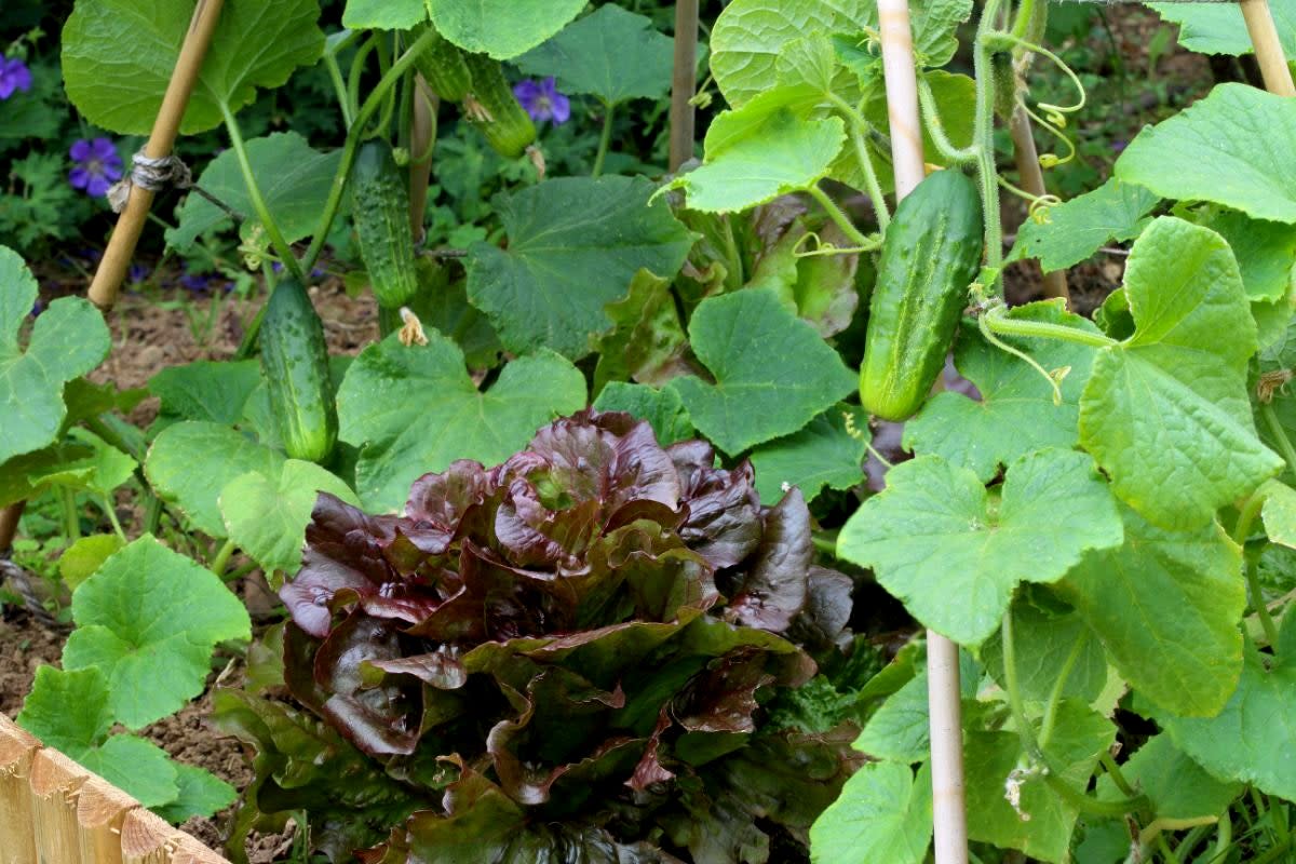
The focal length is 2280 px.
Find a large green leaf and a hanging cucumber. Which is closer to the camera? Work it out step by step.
Large green leaf: at (1178, 382), depth ≈ 100.9 cm
Hanging cucumber: at (919, 292), depth ≈ 111.8 cm
Comparison: 100.9 < 111.8
Closer: large green leaf
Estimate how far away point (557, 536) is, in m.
1.211
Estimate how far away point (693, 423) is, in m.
1.430
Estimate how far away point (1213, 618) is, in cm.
106.2
